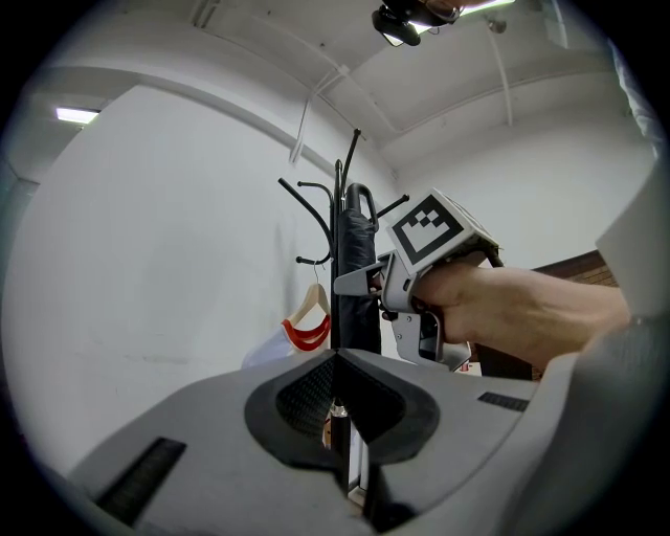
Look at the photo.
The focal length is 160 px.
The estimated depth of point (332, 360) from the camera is nine centimetres.
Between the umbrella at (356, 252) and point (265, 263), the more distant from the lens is point (265, 263).
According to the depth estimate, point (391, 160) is two hundred three centimetres from the camera.
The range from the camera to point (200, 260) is forty-two centimetres.
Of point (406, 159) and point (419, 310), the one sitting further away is point (406, 159).
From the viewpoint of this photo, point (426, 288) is thirteen centimetres away.
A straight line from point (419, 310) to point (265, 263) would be fifty-seven centimetres long.
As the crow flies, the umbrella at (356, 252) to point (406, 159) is two hundred fifty-eight centimetres.
